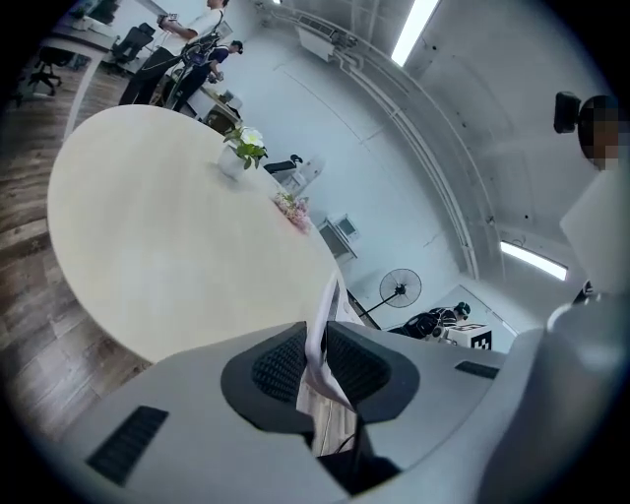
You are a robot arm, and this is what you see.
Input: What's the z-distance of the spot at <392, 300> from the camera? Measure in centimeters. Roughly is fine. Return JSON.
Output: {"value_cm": 279}
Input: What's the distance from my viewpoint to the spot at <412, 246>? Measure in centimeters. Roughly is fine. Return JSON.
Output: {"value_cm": 302}
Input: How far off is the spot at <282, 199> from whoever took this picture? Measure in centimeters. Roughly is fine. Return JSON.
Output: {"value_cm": 58}
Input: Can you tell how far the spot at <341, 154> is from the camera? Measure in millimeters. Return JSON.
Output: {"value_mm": 2540}
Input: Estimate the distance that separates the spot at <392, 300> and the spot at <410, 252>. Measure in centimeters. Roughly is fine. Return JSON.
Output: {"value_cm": 119}
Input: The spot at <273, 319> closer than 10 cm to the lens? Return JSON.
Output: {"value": false}
